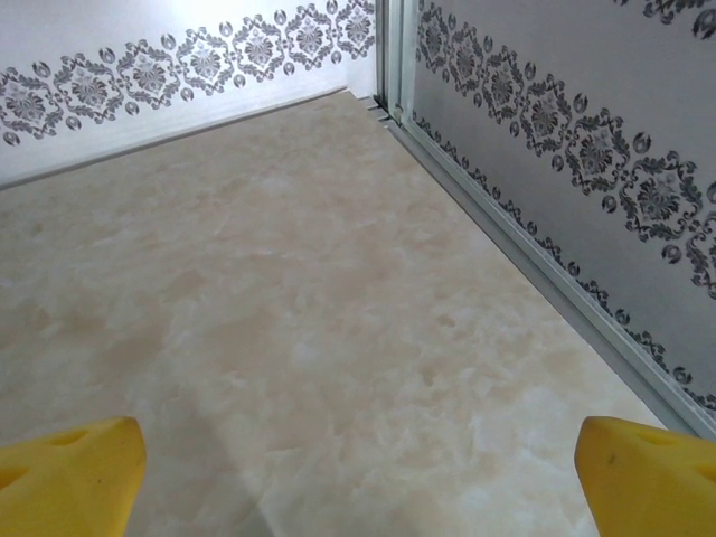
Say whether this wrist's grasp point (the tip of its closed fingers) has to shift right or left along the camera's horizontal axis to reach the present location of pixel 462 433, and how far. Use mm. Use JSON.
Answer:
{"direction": "right", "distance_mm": 66}

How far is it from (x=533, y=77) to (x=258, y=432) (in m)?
0.350

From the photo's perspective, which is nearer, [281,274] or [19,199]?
[281,274]

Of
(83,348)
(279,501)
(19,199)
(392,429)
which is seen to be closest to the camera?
(279,501)

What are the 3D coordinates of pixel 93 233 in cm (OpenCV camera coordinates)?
(-24.9, -3.8, 41.0)

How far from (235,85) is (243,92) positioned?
12 mm

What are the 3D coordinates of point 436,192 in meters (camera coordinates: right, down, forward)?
(0.076, -0.078, 0.426)

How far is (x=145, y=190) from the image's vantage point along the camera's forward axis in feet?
1.464

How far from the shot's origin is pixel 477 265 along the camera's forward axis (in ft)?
1.201

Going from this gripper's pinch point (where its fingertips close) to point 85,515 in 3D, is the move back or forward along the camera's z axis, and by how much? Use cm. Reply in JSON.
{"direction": "back", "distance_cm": 1.9}

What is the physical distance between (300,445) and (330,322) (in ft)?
0.307

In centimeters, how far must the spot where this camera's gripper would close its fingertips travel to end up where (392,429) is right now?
20.2

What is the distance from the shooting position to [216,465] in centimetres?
27.2

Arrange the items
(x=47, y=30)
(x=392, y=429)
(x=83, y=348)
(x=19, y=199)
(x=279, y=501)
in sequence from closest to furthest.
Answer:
1. (x=279, y=501)
2. (x=392, y=429)
3. (x=83, y=348)
4. (x=47, y=30)
5. (x=19, y=199)

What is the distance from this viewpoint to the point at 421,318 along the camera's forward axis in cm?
33.6

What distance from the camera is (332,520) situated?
25.1 cm

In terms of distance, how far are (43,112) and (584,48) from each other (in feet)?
1.623

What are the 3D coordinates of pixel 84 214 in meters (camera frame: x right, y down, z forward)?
(-0.268, -0.058, 0.428)

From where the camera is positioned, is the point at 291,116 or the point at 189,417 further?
the point at 291,116

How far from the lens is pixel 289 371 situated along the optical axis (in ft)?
1.023

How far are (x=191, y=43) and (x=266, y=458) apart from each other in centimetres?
41.2

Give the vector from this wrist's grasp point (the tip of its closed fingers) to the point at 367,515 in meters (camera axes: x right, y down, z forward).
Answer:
(0.005, 0.104, 0.159)

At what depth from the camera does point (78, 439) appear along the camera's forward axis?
0.079 m

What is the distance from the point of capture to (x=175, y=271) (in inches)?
14.81

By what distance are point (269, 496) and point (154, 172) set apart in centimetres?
35.4

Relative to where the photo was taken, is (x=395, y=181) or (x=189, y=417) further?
(x=395, y=181)

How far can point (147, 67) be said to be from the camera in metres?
0.449
